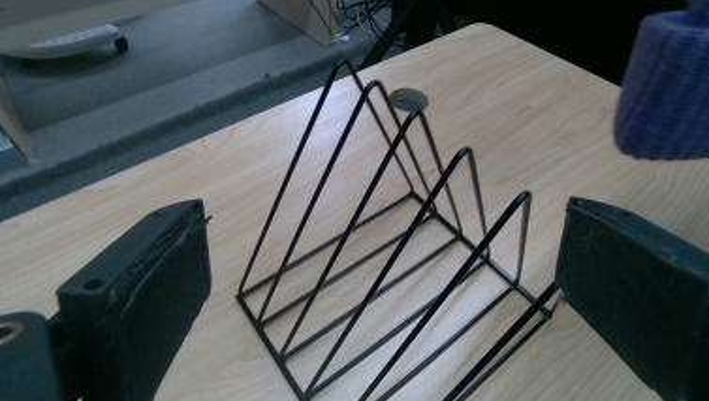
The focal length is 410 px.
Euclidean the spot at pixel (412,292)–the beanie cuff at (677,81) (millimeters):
222
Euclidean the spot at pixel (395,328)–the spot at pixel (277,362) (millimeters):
91
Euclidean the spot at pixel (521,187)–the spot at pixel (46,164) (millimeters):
1340
